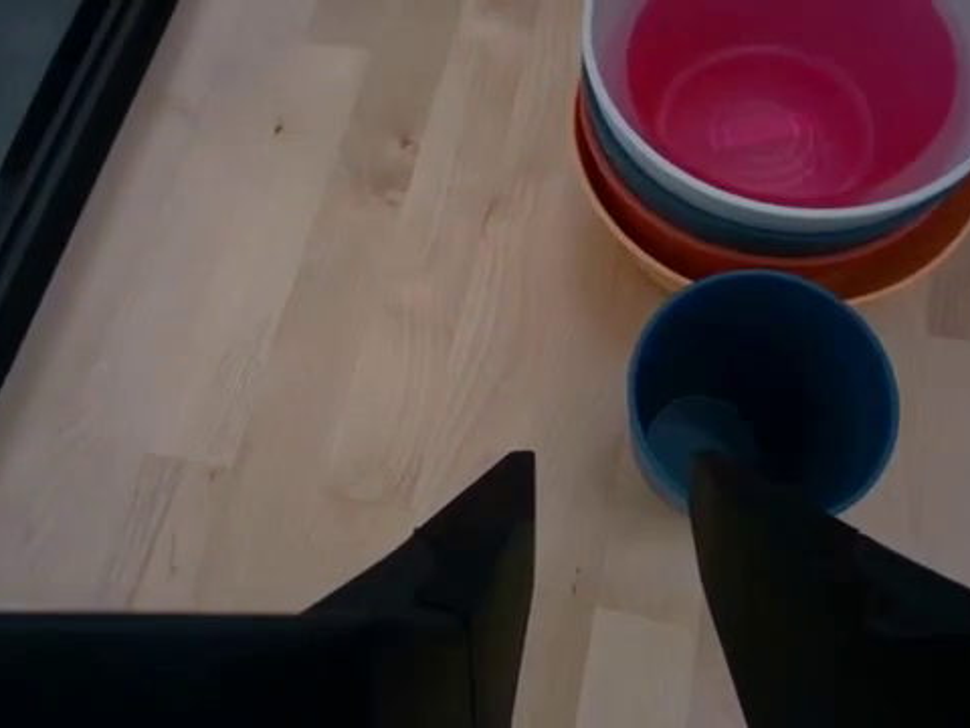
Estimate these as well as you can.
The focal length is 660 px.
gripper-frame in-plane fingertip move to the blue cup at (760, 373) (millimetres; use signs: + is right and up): [69, -29]
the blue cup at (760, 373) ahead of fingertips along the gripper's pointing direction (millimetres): 134
